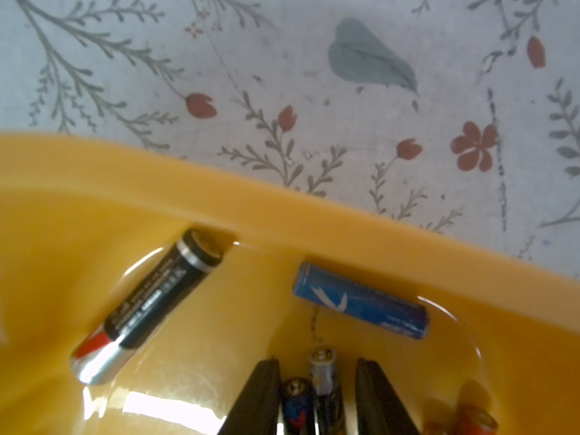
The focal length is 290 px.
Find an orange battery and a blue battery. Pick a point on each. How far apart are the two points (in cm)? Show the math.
Orange battery: pixel (477, 426), depth ≈ 9.8 cm
Blue battery: pixel (327, 289), depth ≈ 9.0 cm
Gap across the image ≈ 6.7 cm
Depth gap = 9.8 − 9.0 = 0.8 cm
Straight-line distance = √(gap across the image² + depth gap²) = √(6.7² + 0.8²) = 6.7 cm
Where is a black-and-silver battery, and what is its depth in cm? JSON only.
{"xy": [99, 357], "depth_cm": 8.3}
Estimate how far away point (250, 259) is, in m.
0.098
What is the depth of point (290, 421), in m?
0.090
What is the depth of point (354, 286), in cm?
9.2
